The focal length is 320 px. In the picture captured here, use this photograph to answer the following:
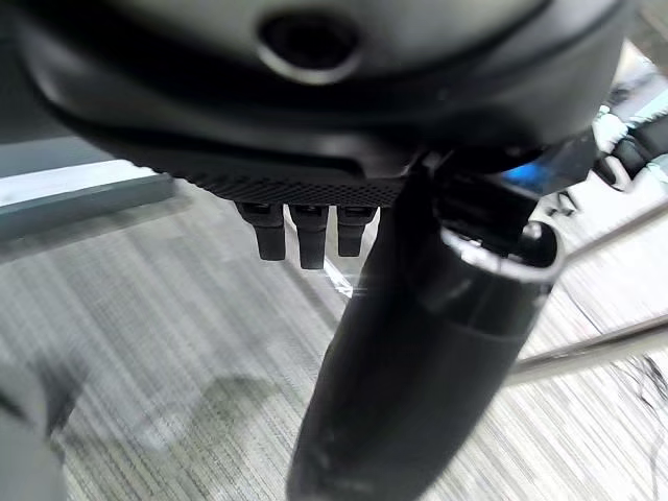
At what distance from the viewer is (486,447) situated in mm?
846

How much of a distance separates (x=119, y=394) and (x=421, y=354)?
65.8cm

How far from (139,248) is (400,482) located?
0.76m

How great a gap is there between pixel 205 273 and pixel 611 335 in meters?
0.72

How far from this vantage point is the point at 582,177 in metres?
0.06

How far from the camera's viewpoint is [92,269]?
2.019 ft

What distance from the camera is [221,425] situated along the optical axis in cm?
58.0

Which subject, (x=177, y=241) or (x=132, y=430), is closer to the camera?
(x=132, y=430)

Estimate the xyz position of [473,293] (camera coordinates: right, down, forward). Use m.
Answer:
(0.021, 0.005, 0.054)

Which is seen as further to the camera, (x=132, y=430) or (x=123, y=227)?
(x=123, y=227)

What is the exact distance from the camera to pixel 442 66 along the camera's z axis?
4.4 centimetres

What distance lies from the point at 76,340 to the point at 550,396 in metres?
1.33

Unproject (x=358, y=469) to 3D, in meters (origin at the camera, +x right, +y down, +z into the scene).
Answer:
(0.002, 0.050, 0.076)

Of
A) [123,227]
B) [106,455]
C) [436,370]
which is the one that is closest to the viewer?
[436,370]

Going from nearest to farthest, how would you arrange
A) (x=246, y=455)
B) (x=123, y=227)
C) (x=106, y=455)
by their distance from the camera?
(x=106, y=455) < (x=246, y=455) < (x=123, y=227)

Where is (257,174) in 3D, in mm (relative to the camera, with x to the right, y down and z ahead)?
(-18, -17, 63)

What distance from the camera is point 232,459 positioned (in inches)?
22.14

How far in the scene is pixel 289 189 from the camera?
7.2 centimetres

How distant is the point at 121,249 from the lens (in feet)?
2.16

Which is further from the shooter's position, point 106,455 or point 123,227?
point 123,227

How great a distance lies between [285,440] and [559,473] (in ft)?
2.75

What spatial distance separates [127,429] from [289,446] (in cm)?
27.8

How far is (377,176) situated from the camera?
6.1cm
